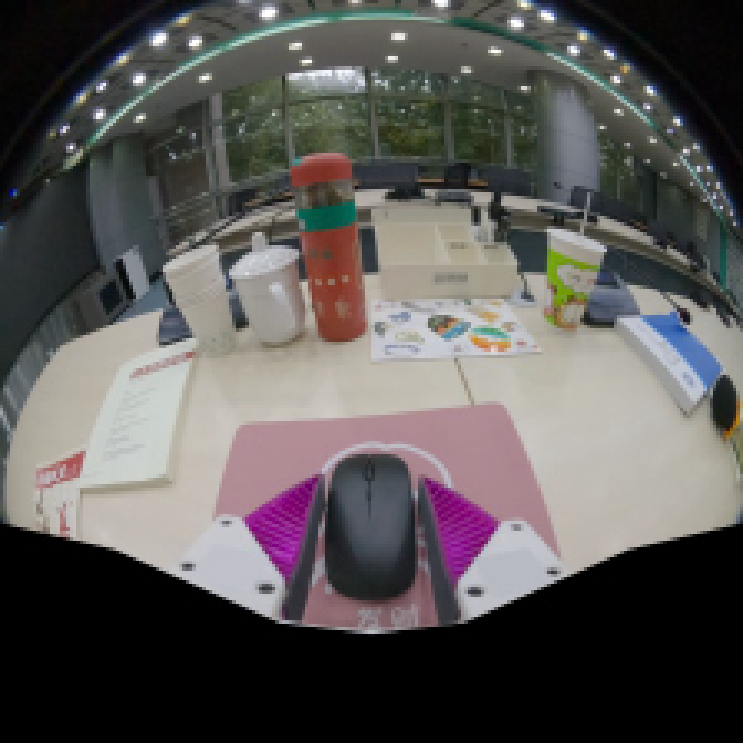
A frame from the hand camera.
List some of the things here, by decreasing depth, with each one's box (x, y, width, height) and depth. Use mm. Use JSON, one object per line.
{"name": "beige desk organizer", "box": [372, 206, 149, 93], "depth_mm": 446}
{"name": "colorful sticker sheet", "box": [372, 299, 169, 63], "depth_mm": 366}
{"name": "white paper cup", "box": [179, 289, 57, 66], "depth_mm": 329}
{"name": "white lidded mug", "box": [229, 232, 76, 113], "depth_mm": 292}
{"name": "white paper cup", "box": [544, 229, 63, 103], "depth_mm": 270}
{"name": "red bottle", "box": [292, 153, 76, 189], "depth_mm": 238}
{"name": "pink mouse pad", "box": [216, 405, 341, 225], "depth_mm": 221}

